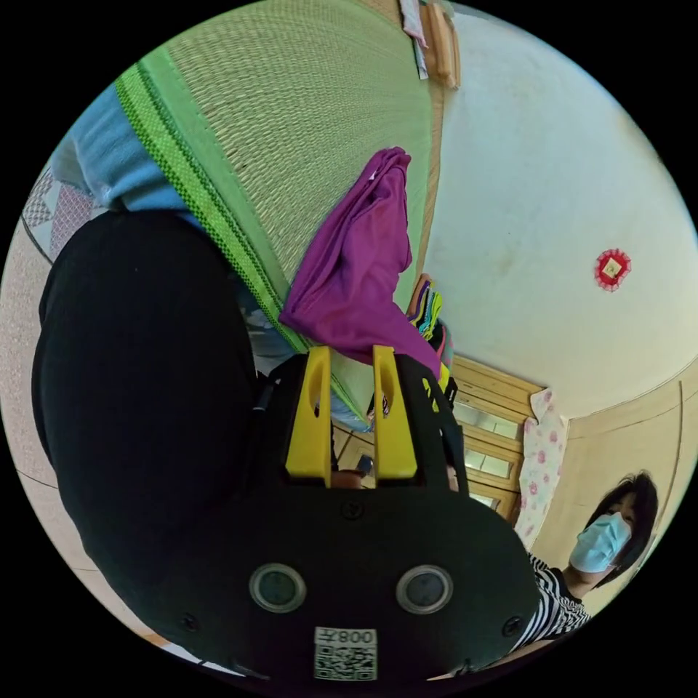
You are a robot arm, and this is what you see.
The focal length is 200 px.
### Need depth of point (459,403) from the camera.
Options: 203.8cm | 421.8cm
203.8cm

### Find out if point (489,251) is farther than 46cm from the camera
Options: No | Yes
Yes

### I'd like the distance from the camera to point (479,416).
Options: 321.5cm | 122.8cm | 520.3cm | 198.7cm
198.7cm

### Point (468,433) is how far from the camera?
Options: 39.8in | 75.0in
75.0in

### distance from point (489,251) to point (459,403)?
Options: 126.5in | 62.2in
62.2in

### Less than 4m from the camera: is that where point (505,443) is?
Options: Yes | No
Yes

